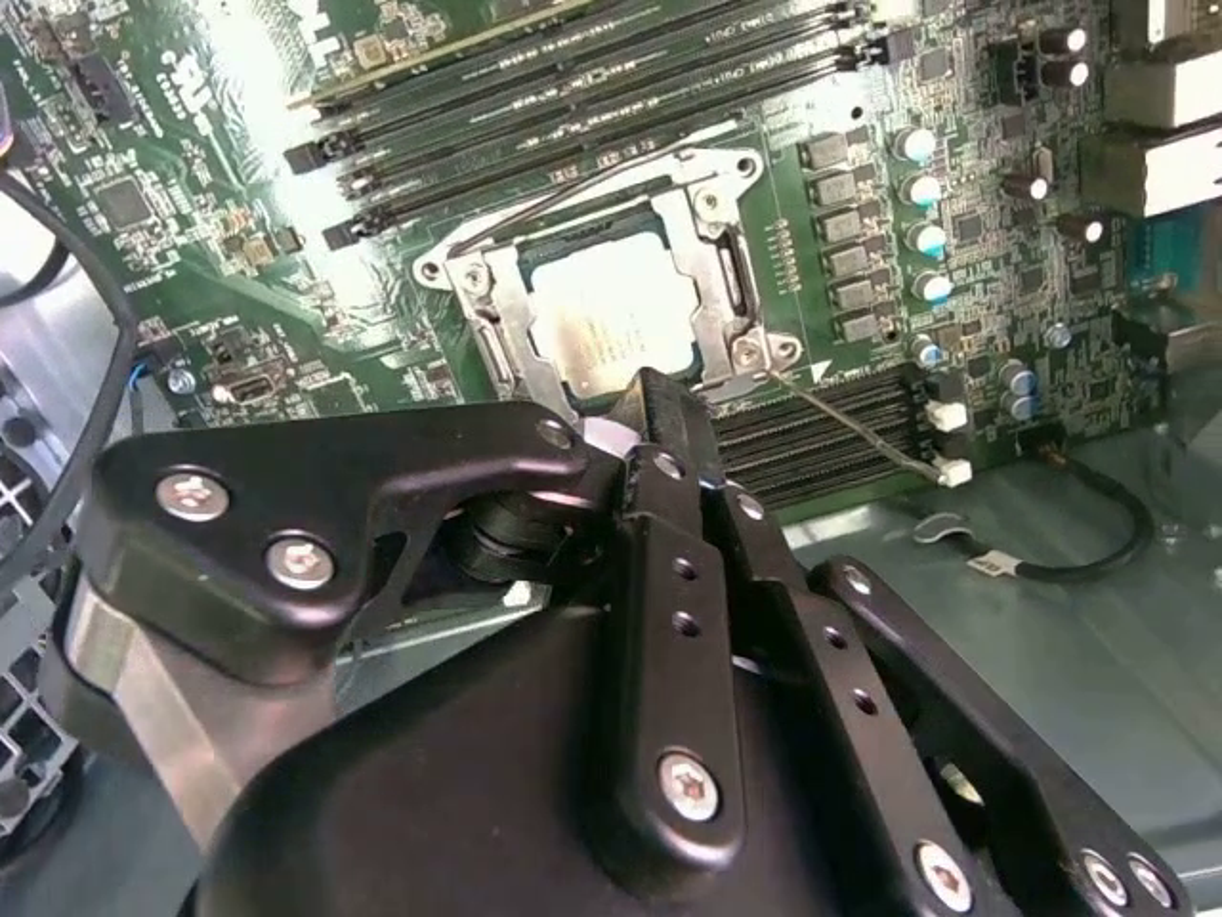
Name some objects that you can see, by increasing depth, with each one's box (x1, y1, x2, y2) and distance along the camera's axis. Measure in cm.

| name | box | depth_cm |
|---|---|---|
| black cable | [0, 170, 139, 594] | 18.8 |
| black cable | [939, 449, 1155, 585] | 20.5 |
| green computer motherboard | [0, 0, 1159, 518] | 21.4 |
| black cable | [0, 241, 71, 308] | 22.4 |
| black cable | [0, 749, 86, 885] | 24.3 |

